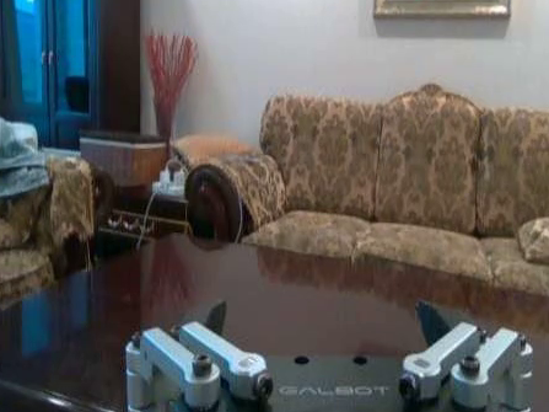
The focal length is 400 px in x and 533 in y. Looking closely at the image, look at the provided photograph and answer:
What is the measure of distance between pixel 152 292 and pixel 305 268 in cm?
48.3

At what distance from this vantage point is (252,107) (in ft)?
9.481

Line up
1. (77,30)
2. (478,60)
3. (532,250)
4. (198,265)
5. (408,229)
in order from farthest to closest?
(77,30) > (478,60) > (408,229) > (532,250) > (198,265)

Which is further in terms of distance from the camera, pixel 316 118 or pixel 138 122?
pixel 138 122

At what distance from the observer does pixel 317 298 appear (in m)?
1.100

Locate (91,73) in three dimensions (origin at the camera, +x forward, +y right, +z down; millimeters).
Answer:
(2875, -1288, -706)

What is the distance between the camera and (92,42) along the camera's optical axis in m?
2.833

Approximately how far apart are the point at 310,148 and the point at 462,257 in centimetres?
105.8

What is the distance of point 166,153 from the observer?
2567mm

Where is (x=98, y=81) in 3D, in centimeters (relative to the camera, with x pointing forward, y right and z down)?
(287.0, -123.4, -66.0)

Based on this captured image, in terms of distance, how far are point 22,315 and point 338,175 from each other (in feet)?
5.664

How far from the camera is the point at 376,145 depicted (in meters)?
2.305

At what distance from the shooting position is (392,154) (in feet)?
7.394

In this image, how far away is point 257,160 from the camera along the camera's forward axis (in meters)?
2.359

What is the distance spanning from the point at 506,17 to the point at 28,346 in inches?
100.45

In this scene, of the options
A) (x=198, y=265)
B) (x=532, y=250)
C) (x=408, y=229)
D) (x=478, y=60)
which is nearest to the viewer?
(x=198, y=265)

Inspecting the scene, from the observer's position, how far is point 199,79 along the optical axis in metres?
3.022

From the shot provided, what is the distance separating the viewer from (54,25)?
2.945 meters

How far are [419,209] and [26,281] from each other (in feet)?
5.956

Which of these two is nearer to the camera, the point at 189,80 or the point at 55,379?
the point at 55,379

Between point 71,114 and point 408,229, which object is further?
point 71,114

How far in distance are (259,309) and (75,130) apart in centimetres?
250.3

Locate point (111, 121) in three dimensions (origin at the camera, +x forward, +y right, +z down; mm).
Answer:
(3003, -1198, -472)
